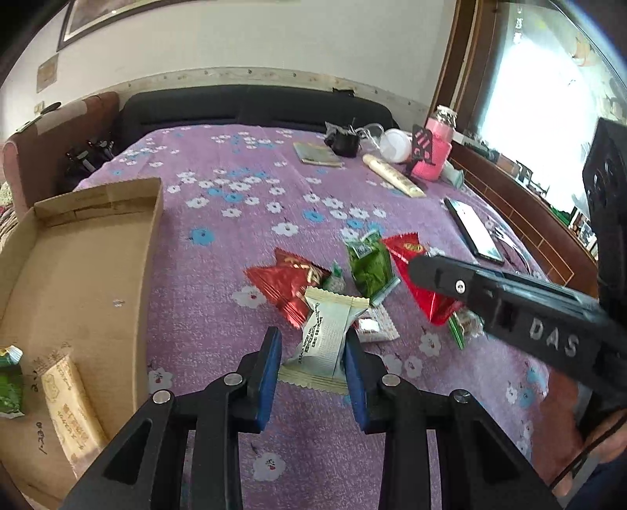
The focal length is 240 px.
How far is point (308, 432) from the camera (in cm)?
11.7
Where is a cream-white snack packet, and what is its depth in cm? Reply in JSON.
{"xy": [327, 336], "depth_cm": 10.8}
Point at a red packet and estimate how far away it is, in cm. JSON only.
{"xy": [288, 280], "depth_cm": 16.1}
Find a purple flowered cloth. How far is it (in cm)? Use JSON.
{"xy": [219, 282], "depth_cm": 18.3}
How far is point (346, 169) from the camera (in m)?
0.418
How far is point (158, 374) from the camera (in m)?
0.120
